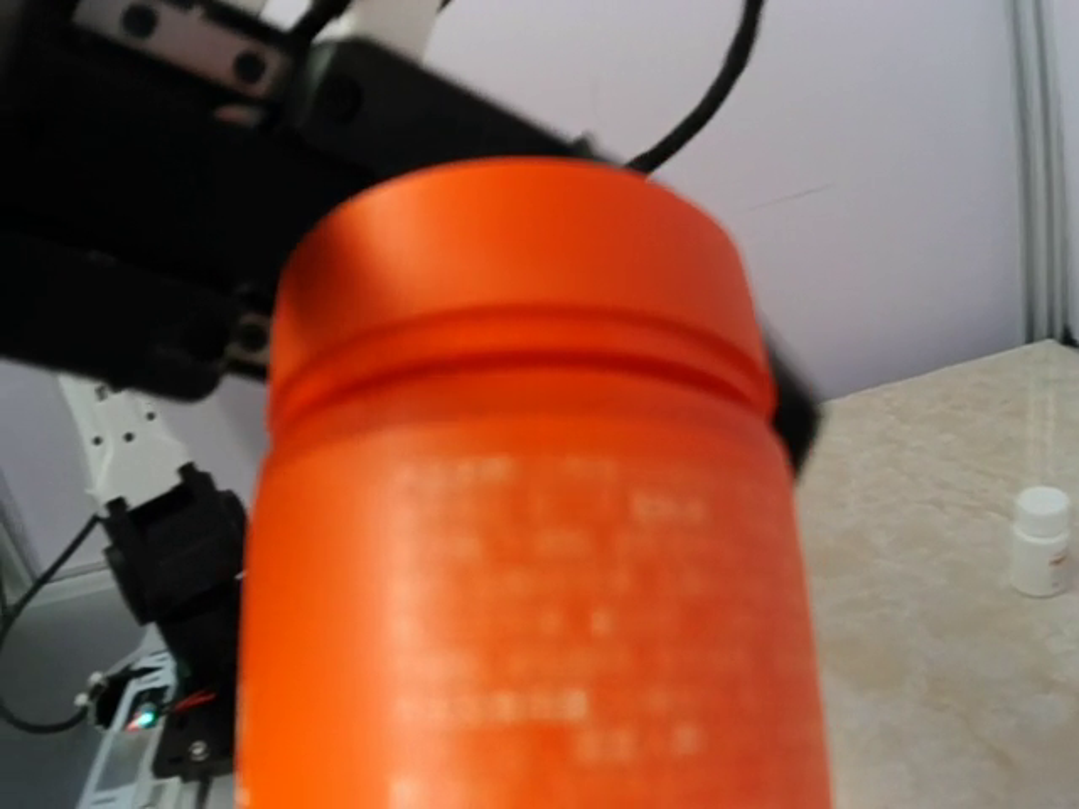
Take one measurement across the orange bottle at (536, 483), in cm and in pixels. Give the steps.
Physical size ~ 4.6 cm
Edge pixels: (262, 483), (791, 483)
Size in pixels = 791 - 262 = 529 px
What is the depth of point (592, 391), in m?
0.06
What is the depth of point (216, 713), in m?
0.50
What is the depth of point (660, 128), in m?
0.69
